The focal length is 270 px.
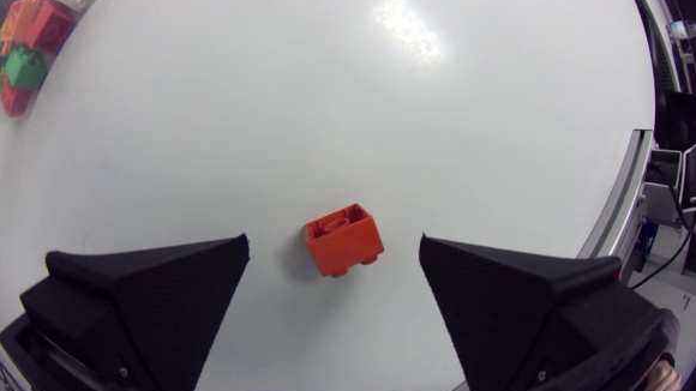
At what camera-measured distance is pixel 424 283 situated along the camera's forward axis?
0.170 meters

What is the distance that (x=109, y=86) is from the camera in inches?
4.33

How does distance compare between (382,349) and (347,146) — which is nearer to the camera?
(347,146)

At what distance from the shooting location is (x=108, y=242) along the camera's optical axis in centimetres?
12.7

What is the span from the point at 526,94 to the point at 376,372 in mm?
238

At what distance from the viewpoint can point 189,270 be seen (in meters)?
0.067

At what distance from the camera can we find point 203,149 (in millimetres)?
131

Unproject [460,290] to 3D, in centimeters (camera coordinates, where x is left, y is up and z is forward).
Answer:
(-3.8, -3.3, 8.3)

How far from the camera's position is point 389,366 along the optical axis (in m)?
0.180

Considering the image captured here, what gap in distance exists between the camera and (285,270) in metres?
0.151

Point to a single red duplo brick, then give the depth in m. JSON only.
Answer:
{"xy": [345, 241], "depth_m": 0.121}

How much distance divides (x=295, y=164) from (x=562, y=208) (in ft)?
0.744

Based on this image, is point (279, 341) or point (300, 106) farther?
point (279, 341)

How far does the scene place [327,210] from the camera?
14.9 cm

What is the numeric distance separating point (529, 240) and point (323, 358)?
0.181 metres

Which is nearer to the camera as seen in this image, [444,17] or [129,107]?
[129,107]

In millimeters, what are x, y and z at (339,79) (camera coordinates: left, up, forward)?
(4, 62, 137)

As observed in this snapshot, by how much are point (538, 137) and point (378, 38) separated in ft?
0.464
